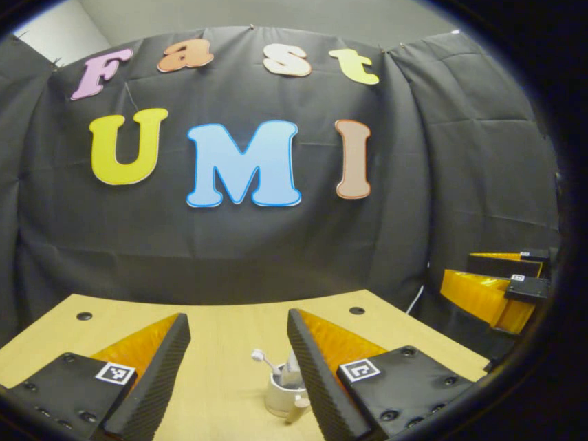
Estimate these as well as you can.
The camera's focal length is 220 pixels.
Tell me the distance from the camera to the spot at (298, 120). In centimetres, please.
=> The camera is 73.0 centimeters from the spot at (298, 120).
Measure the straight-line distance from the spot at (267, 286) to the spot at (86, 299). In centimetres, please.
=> It comes to 70.2 centimeters.
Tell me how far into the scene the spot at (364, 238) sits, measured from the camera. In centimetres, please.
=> Approximately 82.1 centimeters.
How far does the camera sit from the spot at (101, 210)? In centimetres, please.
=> Somewhere near 54.7 centimeters.
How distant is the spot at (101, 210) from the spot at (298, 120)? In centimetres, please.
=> About 80.4 centimeters apart.
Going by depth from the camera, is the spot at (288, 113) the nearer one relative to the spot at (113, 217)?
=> No.
